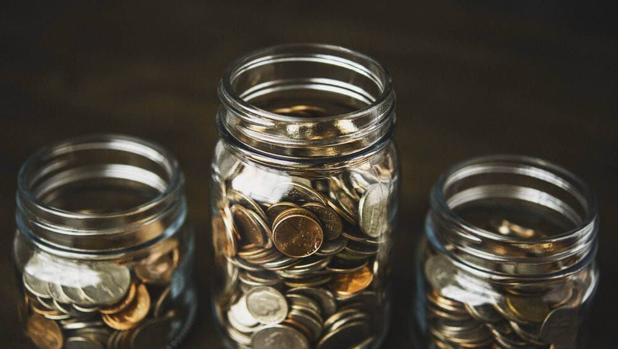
The object referred to as the ridged jar lip at pixel (308,52) is roughly 7 centimetres long.
To grasp the gold-colored coin at pixel (297,233), the gripper must open about 2 centimetres.
In the real world, the longest dimension of the coin at pixel (374,210) is about 2 centimetres.
From one end to the other, the jar neck at pixel (306,103) is roughly 7 centimetres.
